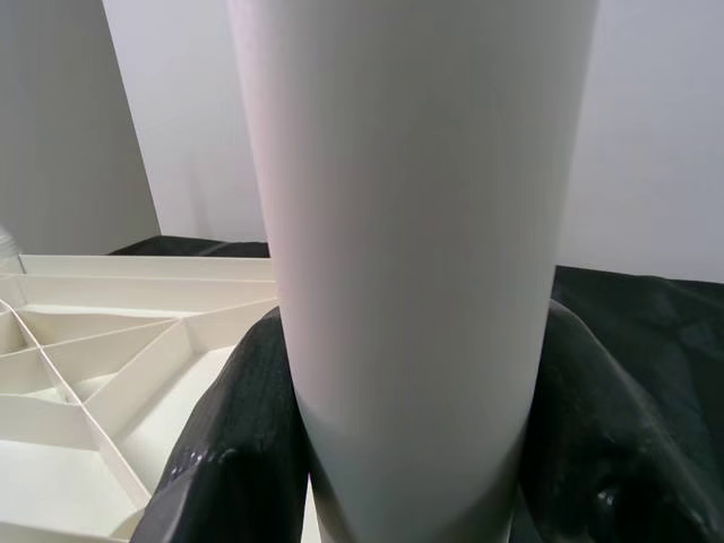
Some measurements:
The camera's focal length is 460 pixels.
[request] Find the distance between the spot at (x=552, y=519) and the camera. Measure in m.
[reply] I'd estimate 0.058 metres.
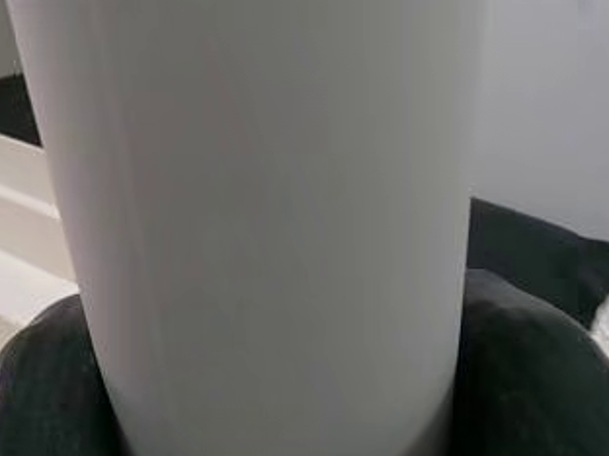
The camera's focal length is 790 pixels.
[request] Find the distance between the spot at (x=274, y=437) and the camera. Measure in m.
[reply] I'd estimate 0.066 metres.
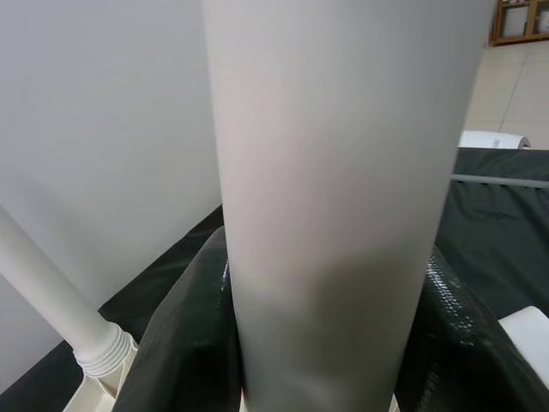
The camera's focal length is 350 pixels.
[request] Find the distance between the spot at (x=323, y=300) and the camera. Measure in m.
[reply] I'd estimate 0.053 metres.
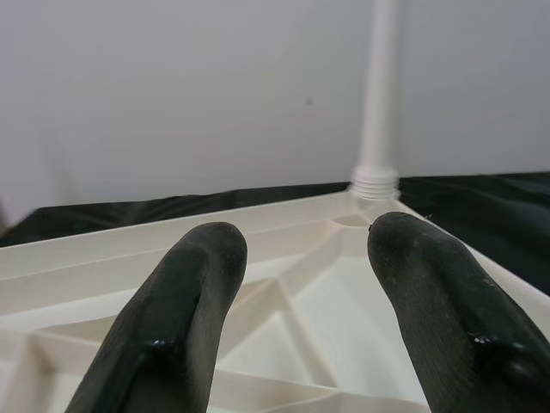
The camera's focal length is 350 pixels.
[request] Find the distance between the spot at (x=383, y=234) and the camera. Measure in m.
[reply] I'd estimate 0.095 metres.
